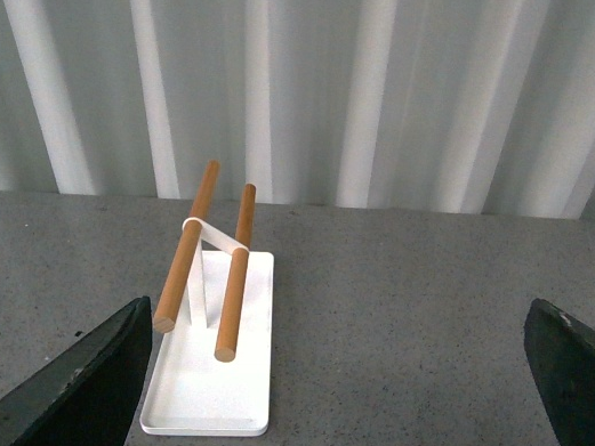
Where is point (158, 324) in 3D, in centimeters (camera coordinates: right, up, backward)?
(-9.3, -6.8, -30.3)

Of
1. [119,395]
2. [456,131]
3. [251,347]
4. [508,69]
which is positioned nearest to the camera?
[119,395]

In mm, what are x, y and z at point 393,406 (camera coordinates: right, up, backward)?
(88, -169, -418)

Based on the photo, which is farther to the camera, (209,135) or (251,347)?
(209,135)

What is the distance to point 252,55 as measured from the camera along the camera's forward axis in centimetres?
60.2

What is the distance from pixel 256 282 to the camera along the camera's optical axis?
557 mm

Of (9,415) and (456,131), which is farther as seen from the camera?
(456,131)

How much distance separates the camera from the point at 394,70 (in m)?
0.61

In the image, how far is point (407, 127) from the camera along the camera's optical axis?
0.67 metres

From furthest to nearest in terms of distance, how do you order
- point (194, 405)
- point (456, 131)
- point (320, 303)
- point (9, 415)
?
point (456, 131)
point (320, 303)
point (194, 405)
point (9, 415)

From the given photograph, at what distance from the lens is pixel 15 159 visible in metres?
0.73

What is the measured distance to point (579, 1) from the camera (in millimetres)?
579

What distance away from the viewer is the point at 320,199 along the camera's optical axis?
752 mm

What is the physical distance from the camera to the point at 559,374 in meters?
0.09

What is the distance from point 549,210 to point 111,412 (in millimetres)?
781

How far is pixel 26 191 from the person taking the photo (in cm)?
76.6

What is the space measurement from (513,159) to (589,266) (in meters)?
0.19

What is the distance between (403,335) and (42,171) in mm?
629

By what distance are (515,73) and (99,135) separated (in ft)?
1.98

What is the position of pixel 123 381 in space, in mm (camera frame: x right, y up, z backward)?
(-32, -30, -85)

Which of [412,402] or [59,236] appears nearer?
[412,402]

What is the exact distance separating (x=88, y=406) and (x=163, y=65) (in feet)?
1.96

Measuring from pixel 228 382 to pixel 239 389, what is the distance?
0.043 ft
